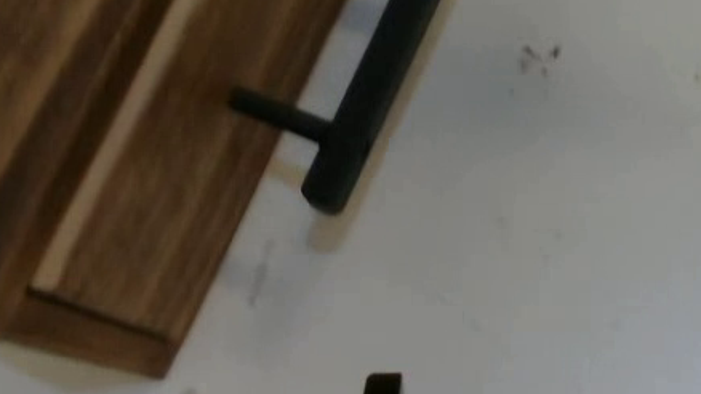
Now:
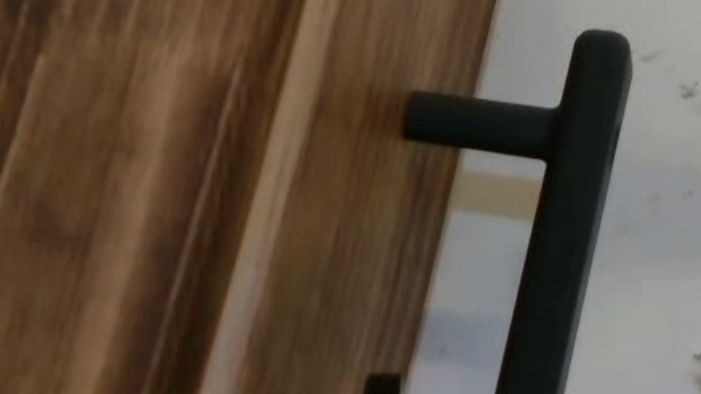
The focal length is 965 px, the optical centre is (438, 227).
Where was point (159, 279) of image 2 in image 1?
out of view
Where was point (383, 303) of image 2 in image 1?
out of view
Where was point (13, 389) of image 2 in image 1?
out of view
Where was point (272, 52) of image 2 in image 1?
out of view
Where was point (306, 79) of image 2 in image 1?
out of view
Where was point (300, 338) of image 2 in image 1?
out of view
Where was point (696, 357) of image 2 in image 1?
[524, 50]
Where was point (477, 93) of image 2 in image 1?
out of view
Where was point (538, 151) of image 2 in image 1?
out of view
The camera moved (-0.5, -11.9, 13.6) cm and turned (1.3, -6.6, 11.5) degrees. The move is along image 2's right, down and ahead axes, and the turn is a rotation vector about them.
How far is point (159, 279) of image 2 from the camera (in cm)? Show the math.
Same point in image 1: out of view, so can't triangulate
Depth by eye ≈ 18.9 cm
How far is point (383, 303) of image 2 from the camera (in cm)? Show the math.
Same point in image 1: out of view, so can't triangulate
Depth by eye ≈ 27.5 cm
